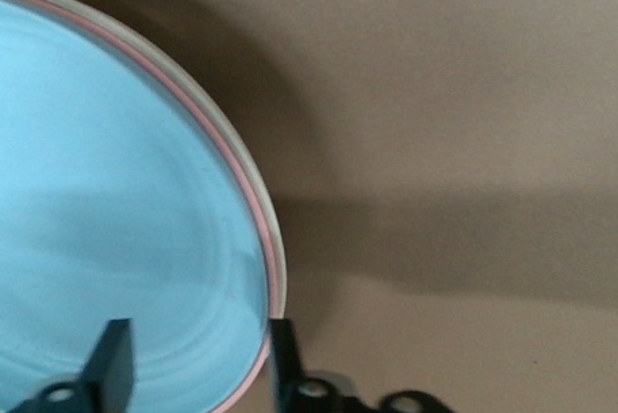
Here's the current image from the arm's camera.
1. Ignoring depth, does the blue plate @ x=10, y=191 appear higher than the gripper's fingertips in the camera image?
yes
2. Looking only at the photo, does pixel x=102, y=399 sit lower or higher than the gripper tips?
lower
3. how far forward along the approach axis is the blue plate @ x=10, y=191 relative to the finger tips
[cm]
4.4
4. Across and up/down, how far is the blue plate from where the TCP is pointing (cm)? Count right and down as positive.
-7.6, -4.0
